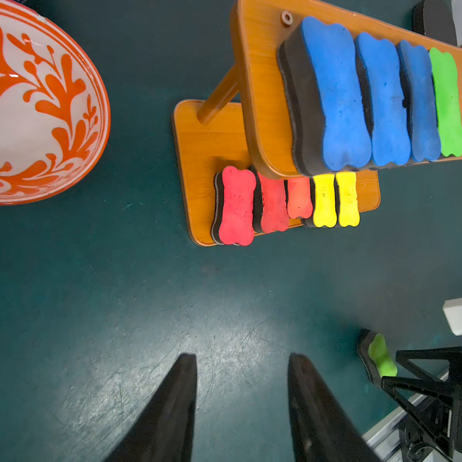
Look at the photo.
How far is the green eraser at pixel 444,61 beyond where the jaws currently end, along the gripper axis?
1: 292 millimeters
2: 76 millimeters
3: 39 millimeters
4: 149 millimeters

4

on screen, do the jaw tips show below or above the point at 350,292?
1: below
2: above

1

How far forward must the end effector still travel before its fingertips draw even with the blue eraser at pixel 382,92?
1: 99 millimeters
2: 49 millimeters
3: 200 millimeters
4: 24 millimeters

1

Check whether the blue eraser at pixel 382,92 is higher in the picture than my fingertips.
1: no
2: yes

2

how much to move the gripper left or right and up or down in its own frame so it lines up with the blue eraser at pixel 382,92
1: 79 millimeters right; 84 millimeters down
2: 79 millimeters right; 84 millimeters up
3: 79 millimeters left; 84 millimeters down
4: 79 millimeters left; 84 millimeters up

2

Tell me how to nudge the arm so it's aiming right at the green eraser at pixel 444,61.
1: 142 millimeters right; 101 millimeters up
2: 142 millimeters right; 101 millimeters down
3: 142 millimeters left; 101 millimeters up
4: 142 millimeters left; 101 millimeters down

1

